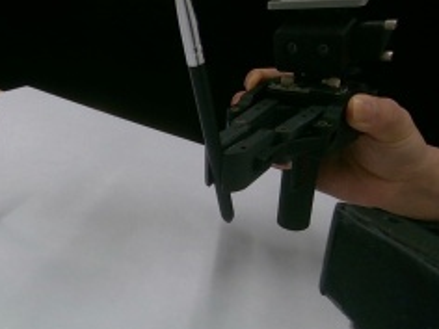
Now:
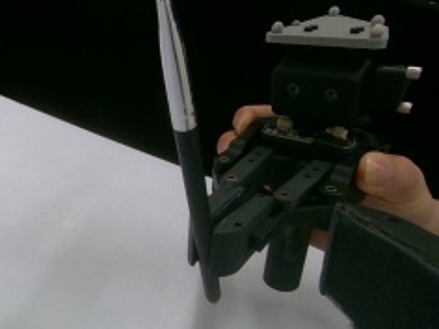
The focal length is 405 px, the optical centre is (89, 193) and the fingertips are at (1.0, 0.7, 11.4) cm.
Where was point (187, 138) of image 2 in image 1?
[197, 78]
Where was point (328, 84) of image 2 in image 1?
[320, 40]
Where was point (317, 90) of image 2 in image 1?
[311, 46]
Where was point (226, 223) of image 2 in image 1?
[233, 148]
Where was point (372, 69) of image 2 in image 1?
[357, 25]
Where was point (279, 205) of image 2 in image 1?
[279, 136]
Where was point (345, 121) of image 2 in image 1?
[338, 72]
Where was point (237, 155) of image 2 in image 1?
[246, 105]
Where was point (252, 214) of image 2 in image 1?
[255, 141]
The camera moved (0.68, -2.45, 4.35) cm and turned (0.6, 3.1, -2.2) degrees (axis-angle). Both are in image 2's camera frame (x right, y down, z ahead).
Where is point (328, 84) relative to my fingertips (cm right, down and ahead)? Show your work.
In image 1: (320, 40)
Lens distortion: small
Corrected for the turn = (320, 40) rotated by (-0.6, -3.1, 2.2) degrees = (296, 57)
Disparity in x = 296 - 328 = -32 px
Pixels from centre = 296 - 89 = 207 px
Depth = (focal length · move right - pixels from centre · move ahead) / disparity = (405 · 0.68 - 207 · 4.35) / (-32) = (275.4 - 900.45) / (-32) = -625.05 / (-32) = 19.5 cm
Right of the camera = (x - centre x) · depth / focal length = (328 - 89) · 19.5 / 405 = 11.5 cm
Down from the camera = (y - centre y) · depth / focal length = (84 - 193) · 19.5 / 405 = -5.2 cm
Offset = (right, down, depth) - fingertips = (11.5, -5.2, 19.5) - (1.0, 0.7, 11.4) = (10.5, -5.9, 8.1) cm
Between the fingers? no
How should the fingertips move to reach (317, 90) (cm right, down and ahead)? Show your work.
In image 1: (311, 46)
Lens distortion: small
Corrected for the turn = (311, 46) rotated by (-0.6, -3.1, 2.2) degrees = (288, 63)
Disparity in x = 288 - 317 = -29 px
Pixels from centre = 288 - 89 = 199 px
Depth = (focal length · move right - pixels from centre · move ahead) / disparity = (405 · 0.68 - 199 · 4.35) / (-29) = (275.4 - 865.65) / (-29) = -590.25 / (-29) = 20.4 cm
Right of the camera ≈ 11.6 cm
Down from the camera ≈ -5.3 cm
Offset = (right, down, depth) - fingertips = (11.6, -5.3, 20.4) - (1.0, 0.7, 11.4) = (10.6, -6.0, 9.0) cm
Between the fingers? no
